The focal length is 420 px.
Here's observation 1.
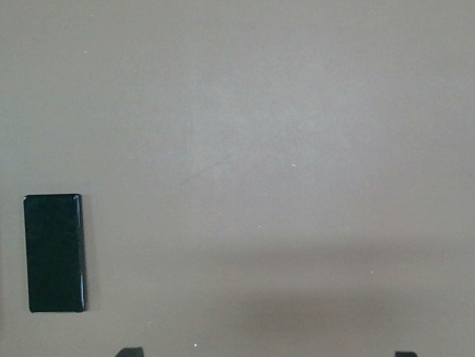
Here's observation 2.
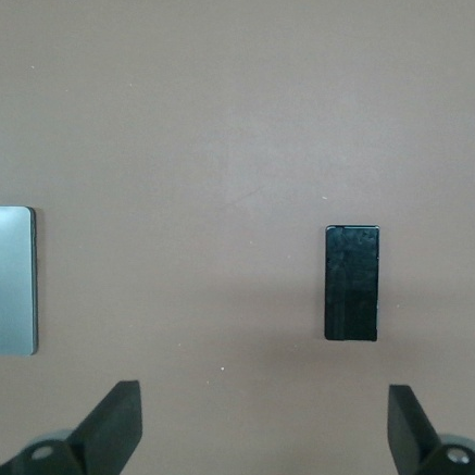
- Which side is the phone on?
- right
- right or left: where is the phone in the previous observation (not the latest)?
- left
